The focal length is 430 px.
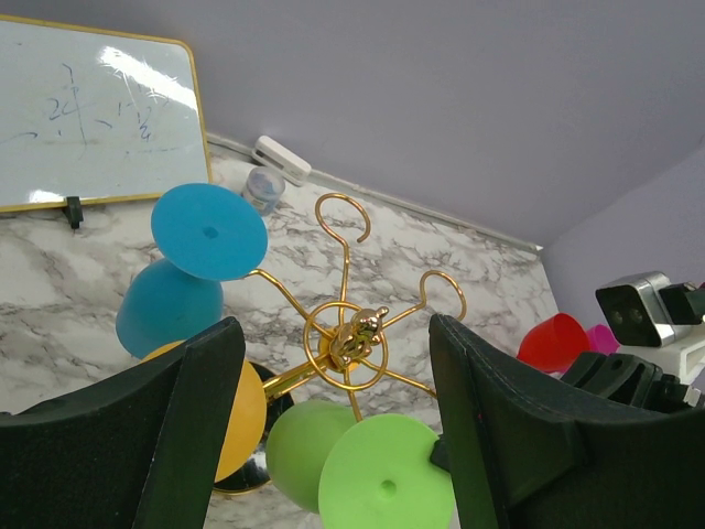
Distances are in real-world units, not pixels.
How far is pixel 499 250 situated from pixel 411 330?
0.385 meters

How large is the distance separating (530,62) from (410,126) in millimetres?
210

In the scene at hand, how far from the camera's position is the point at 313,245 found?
28.49 inches

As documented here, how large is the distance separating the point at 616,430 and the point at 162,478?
0.081 metres

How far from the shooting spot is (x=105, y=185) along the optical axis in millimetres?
545

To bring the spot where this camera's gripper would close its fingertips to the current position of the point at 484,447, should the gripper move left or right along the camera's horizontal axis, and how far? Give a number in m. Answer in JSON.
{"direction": "right", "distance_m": 0.034}

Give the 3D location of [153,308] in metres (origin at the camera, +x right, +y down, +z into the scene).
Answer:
(-0.150, 0.028, 0.318)

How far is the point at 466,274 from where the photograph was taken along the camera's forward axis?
89.5 centimetres

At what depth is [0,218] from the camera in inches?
19.66

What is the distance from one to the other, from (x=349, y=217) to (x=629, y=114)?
53.7cm

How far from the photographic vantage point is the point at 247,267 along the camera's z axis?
10.92 inches

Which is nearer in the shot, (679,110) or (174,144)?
(174,144)

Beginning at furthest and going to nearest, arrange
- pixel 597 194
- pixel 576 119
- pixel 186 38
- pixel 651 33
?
1. pixel 597 194
2. pixel 576 119
3. pixel 651 33
4. pixel 186 38

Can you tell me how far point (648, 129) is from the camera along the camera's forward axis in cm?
80.3

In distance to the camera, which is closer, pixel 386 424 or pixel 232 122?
pixel 386 424

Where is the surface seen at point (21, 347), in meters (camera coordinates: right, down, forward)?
(-0.353, 0.082, 0.450)

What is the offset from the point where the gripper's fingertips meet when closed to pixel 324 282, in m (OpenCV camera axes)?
(-0.045, 0.001, 0.548)

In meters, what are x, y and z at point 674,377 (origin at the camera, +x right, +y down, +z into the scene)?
(0.167, 0.056, 0.224)

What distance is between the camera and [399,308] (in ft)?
2.469

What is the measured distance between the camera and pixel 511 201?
0.953 metres

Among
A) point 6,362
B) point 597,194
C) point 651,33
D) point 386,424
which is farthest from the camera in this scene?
point 597,194

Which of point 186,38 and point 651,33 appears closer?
point 186,38

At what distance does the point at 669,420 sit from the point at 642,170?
41.49 inches

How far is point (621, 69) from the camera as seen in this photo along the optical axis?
0.690 m

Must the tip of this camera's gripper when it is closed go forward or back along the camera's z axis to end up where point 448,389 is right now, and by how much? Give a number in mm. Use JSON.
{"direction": "back", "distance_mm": 28}

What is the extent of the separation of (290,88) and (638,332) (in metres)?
0.595

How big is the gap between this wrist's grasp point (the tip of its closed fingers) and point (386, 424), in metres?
0.097
